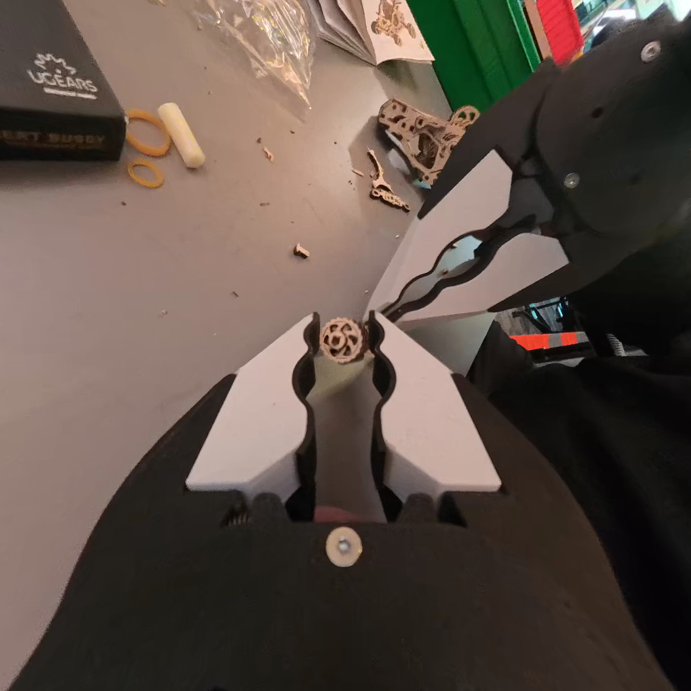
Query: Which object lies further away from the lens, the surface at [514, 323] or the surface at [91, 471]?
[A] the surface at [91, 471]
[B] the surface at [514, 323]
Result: B
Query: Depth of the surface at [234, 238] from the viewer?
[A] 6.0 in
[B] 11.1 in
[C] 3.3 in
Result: A
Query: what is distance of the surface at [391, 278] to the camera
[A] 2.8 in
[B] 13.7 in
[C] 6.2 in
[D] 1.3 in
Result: C
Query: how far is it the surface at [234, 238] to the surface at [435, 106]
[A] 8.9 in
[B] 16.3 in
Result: B
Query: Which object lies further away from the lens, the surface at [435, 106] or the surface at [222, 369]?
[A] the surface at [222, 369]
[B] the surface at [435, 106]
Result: B
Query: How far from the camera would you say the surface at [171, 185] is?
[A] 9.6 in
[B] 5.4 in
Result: B
